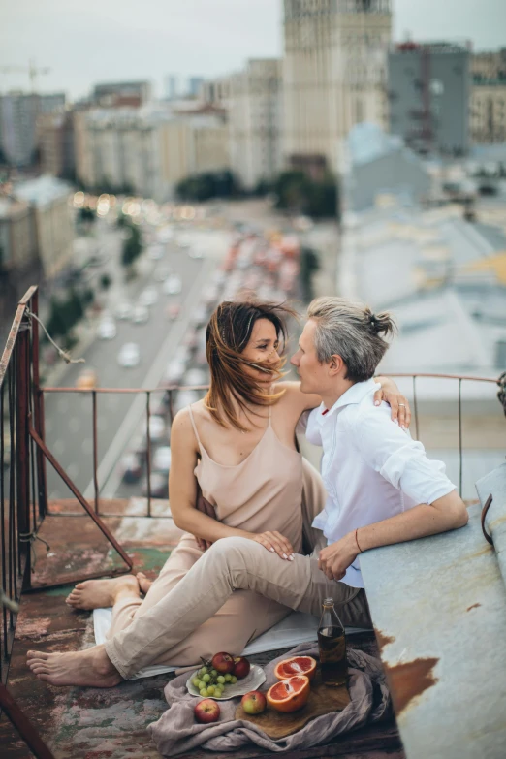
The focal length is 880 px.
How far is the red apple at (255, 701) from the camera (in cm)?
208.4
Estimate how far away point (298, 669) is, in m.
2.205
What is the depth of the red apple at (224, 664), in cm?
222.7
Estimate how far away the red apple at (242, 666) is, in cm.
223.2
